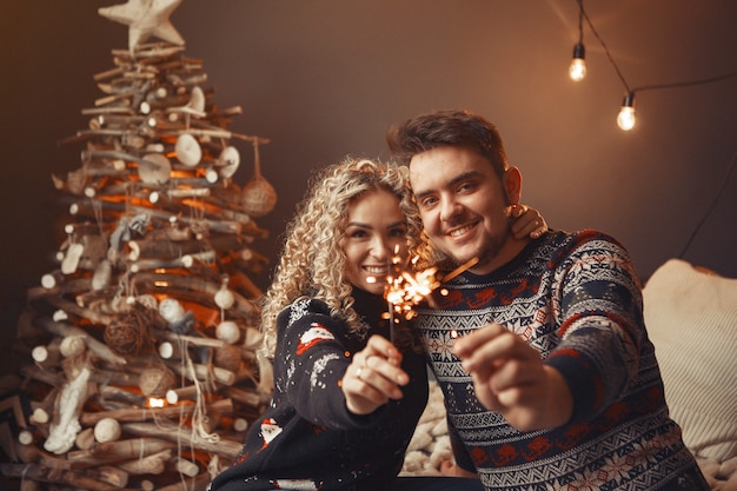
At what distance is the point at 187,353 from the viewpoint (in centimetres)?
260

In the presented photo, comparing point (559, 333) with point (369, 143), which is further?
point (369, 143)

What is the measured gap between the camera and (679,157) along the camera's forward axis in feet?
10.6

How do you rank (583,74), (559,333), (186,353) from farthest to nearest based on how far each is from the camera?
(583,74) > (186,353) > (559,333)

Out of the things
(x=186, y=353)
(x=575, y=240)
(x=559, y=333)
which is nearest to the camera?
(x=559, y=333)

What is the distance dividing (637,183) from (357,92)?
1.32 metres

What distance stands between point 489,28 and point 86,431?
2.34 meters

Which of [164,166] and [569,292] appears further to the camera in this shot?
[164,166]

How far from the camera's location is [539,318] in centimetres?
142

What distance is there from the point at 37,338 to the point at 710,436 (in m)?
2.37

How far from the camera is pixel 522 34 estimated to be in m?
3.32

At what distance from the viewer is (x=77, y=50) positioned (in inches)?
131

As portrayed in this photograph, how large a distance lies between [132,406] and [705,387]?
6.19ft

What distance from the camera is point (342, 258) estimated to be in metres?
1.61

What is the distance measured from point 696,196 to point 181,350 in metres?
2.24

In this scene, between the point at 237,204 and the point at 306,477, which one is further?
the point at 237,204

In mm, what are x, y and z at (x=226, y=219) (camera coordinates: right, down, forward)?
(-525, -96, 2770)

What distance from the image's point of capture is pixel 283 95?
3.44 meters

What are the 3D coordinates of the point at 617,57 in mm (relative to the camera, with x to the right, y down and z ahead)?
(1080, -817, 3246)

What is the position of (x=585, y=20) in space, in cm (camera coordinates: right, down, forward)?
(94, -98, 325)

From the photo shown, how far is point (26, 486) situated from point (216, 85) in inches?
72.7

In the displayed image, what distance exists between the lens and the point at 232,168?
2.71 m

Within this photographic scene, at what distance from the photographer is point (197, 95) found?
8.97ft
